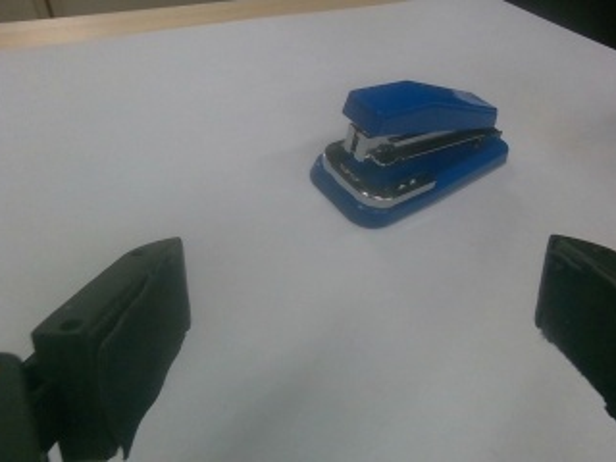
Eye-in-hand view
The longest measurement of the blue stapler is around 11 cm.
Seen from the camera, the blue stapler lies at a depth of 23 cm.
